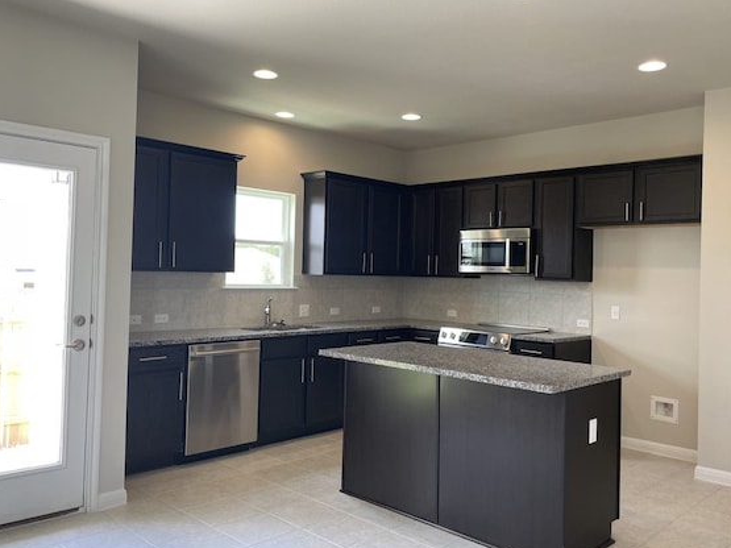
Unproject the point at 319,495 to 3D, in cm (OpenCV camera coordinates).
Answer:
(-29, 142, 404)

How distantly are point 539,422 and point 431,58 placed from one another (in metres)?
2.40

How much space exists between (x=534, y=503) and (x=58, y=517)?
265 cm

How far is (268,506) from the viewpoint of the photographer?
3.85m

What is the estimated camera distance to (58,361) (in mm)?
3631

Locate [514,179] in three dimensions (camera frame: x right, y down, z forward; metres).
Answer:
(1.40, -0.88, 5.87)

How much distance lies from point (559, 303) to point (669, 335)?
1.01 m

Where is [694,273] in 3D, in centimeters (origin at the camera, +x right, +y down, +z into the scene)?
(269, -1, 508)

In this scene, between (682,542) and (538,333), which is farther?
(538,333)

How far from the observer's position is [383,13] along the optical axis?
3400mm

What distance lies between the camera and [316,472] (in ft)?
14.9

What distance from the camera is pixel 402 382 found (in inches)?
147

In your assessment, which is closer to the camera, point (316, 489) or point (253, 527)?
point (253, 527)

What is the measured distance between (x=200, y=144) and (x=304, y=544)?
3471 millimetres

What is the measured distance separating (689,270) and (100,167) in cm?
448

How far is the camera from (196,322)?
17.5ft

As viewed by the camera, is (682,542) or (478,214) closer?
(682,542)

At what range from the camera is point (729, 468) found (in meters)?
4.46

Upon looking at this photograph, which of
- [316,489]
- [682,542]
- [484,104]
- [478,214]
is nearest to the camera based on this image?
[682,542]

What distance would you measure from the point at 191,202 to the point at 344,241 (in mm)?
1700

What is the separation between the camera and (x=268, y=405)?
514 cm

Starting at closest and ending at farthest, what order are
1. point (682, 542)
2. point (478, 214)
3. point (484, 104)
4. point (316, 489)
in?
1. point (682, 542)
2. point (316, 489)
3. point (484, 104)
4. point (478, 214)

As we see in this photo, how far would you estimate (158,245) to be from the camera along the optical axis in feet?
15.5
